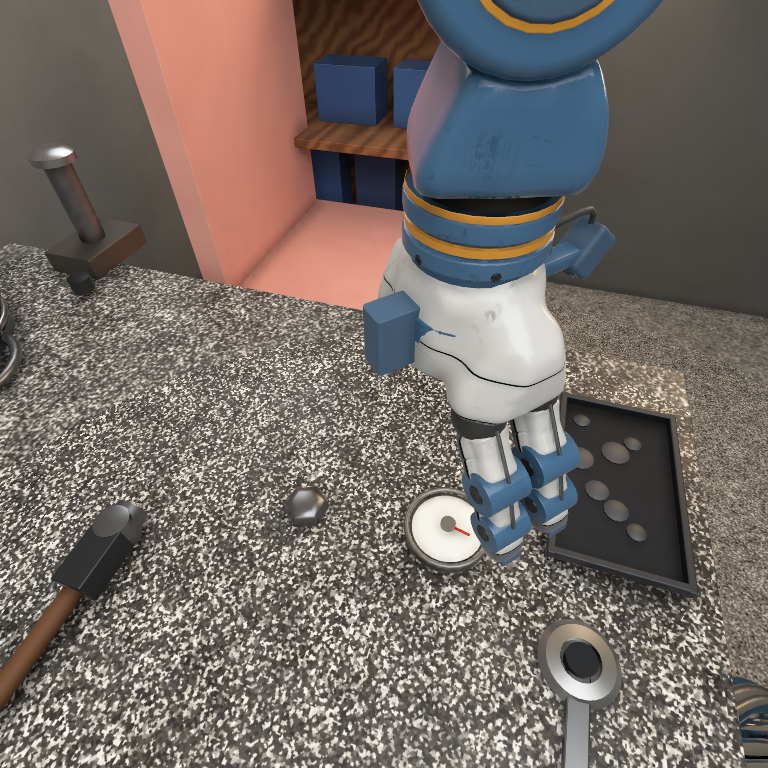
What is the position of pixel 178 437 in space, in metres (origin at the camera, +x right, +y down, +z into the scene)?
(-0.264, 0.069, 0.605)

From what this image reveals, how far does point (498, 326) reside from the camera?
0.589 ft

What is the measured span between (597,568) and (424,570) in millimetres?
170

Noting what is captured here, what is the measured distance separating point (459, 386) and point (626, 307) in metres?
2.138

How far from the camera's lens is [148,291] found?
0.829 meters

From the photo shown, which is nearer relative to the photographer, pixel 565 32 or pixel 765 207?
pixel 565 32

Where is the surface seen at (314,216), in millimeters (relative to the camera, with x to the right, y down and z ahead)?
(-193, -466, 1307)

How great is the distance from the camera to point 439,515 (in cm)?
50.9

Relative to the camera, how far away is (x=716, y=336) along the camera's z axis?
1.902 metres

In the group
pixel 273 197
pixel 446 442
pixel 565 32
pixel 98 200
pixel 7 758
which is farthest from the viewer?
pixel 98 200

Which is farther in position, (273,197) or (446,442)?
(273,197)

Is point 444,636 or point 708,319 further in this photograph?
point 708,319

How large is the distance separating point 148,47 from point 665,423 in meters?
0.923

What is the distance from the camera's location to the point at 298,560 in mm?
491

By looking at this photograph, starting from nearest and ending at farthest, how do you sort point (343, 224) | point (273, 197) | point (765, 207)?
1. point (273, 197)
2. point (343, 224)
3. point (765, 207)

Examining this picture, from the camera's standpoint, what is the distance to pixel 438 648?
432mm

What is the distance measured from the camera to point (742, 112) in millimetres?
1542

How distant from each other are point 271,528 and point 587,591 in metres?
0.332

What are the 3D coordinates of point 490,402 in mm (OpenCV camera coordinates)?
(43, 7, 189)

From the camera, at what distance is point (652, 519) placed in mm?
504

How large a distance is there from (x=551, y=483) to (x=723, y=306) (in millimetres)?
2272

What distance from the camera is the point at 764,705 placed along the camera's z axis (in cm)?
85.3

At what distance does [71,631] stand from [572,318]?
1.964m
